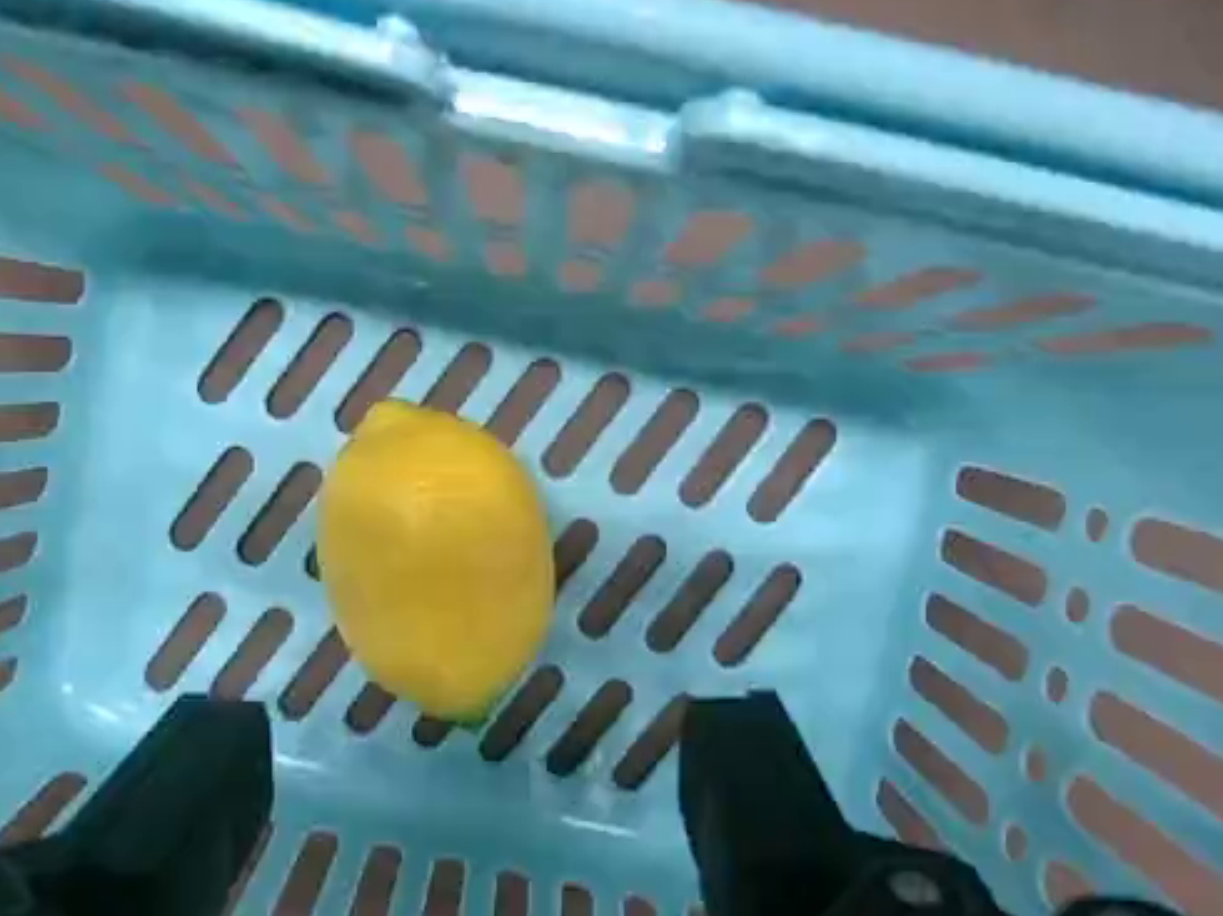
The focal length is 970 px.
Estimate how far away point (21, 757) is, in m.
0.28
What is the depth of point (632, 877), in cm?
29.5
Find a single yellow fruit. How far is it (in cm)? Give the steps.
Position in the image: (440, 555)
Edge pixels: (323, 482), (547, 637)
Apparent span = √((547 - 323)² + (637 - 482)²) = 272 px
Actual span ≈ 7.4 cm
Distance from the camera = focal length · actual span / apparent span = 970 · 7.4 / 272 = 26.4 cm
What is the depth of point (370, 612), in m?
0.25
